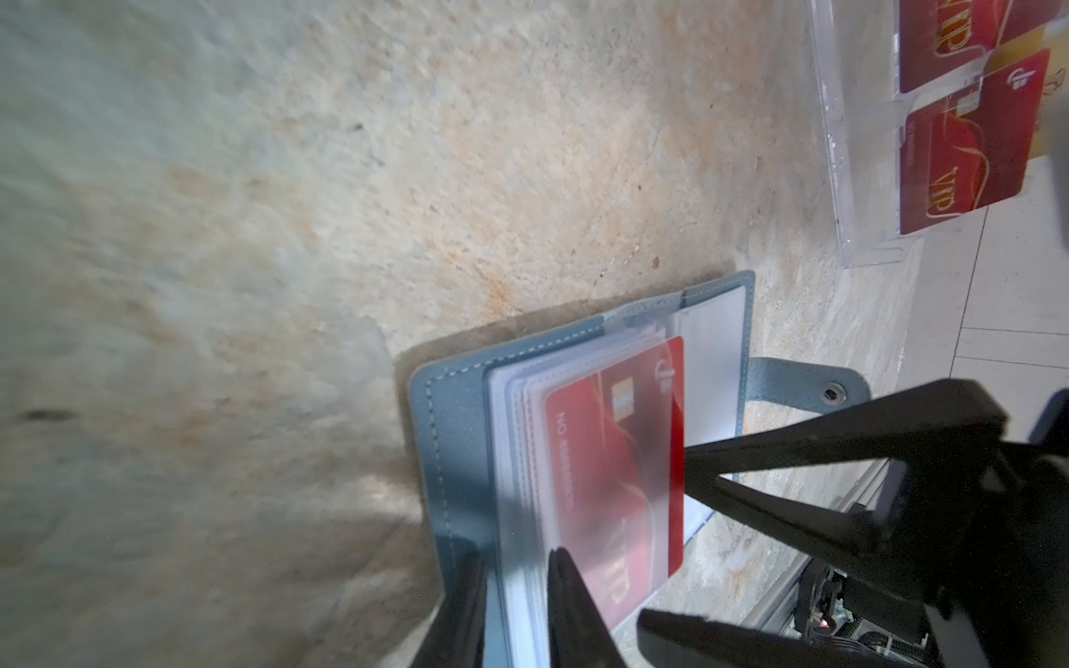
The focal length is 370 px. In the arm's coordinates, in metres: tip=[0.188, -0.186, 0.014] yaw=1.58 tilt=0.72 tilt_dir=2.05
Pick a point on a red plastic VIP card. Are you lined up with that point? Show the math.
Red plastic VIP card: pixel (952, 31)
Where the gripper would land, going straight down: (509, 569)
Offset right in the image ≈ 0.238 m
Offset up in the image ≈ 0.180 m
Image right, in the arm's axes = (cos(yaw), sin(yaw)) = (cos(1.58), sin(1.58)) = (-0.009, 1.000)
Image up, in the arm's axes = (-sin(yaw), cos(yaw)) = (-1.000, -0.009)
Move = offset right × image right + offset up × image up = 0.238 × (-0.009, 1.000) + 0.180 × (-1.000, -0.009) = (-0.182, 0.236) m
Goal = tip + move = (0.188, -0.186) + (-0.182, 0.236) = (0.006, 0.050) m
Distance to move = √((-0.182)² + 0.236²) = 0.298 m
Lined up (within 0.02 m)? 0.298 ≥ 0.02, so no
